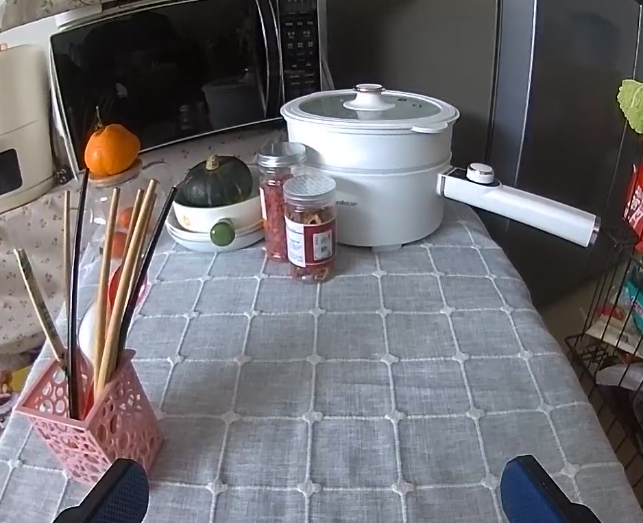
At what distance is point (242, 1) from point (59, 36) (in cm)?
28.8

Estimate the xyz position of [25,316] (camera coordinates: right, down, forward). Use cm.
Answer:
(-54.9, 7.6, 64.2)

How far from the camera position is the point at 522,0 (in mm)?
492

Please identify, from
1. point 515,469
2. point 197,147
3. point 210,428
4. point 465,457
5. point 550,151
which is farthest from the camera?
point 197,147

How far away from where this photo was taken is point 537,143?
612mm

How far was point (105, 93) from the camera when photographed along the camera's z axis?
1.857ft

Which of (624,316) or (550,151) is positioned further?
(550,151)

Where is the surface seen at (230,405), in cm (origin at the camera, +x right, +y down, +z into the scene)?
(-8.2, 12.7, 35.5)

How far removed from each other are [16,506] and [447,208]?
26.89 inches

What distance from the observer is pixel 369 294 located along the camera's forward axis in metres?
0.483

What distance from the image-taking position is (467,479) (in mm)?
279

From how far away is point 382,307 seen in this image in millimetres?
463

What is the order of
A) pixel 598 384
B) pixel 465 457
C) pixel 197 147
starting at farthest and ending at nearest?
1. pixel 197 147
2. pixel 598 384
3. pixel 465 457

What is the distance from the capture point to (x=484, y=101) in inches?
24.94

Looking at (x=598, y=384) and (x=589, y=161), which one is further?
(x=589, y=161)

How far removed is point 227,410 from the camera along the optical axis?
351 mm

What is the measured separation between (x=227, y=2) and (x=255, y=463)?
654mm

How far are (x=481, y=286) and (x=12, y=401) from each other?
857 millimetres

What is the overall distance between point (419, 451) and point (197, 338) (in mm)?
256

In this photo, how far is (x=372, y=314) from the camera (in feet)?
1.490

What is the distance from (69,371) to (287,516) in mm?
200

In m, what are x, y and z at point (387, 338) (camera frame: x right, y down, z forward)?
(0.068, 0.077, 0.423)

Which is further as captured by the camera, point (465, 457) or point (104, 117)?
point (104, 117)
